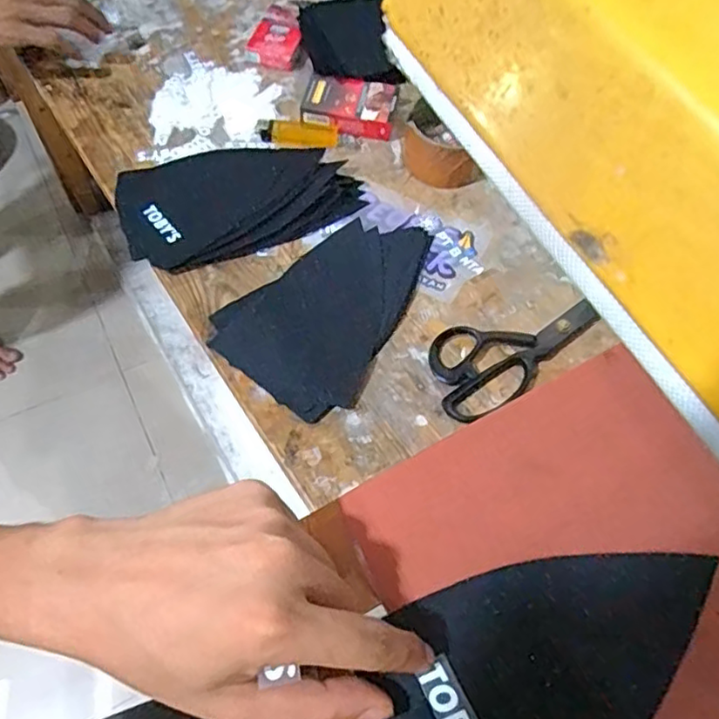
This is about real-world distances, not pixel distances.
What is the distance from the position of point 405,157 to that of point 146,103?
27.3cm

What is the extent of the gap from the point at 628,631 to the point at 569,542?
0.04 metres

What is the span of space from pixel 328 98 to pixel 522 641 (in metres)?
0.52

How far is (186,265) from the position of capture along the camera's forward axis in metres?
0.55

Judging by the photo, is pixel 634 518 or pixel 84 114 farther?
pixel 84 114

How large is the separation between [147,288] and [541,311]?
97.8 cm

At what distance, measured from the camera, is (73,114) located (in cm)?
62.5

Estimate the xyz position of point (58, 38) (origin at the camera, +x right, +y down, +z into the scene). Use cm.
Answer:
(-30.3, -32.3, 63.0)

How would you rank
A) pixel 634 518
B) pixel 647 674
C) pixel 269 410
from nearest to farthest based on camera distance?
pixel 647 674, pixel 634 518, pixel 269 410

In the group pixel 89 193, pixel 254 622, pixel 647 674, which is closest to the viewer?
pixel 254 622

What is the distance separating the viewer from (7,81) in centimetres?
155.4

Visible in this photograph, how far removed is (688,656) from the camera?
10.93 inches

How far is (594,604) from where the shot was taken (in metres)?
0.29

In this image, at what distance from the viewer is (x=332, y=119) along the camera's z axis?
0.62 meters

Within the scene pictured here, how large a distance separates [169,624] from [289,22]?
64.5cm

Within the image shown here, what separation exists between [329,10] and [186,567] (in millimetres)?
627

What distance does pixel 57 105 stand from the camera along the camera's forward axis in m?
0.63

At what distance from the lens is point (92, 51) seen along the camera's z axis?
2.164ft

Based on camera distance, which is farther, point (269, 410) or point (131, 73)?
point (131, 73)

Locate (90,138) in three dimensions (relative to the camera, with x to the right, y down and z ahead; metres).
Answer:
(-0.267, -0.219, 0.618)

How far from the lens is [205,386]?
4.028 feet

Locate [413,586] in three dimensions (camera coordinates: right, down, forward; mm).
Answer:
(25, 106, 291)

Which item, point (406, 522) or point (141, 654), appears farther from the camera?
point (406, 522)
